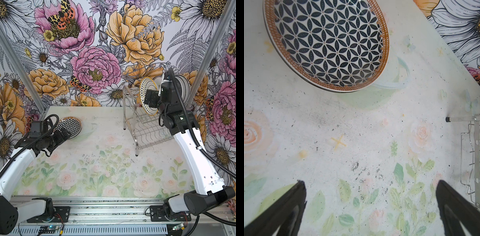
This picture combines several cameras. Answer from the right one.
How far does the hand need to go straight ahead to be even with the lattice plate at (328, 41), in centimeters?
Looks like 20.8 centimeters.
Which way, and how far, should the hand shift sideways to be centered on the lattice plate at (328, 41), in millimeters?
74 millimeters to the left, roughly.
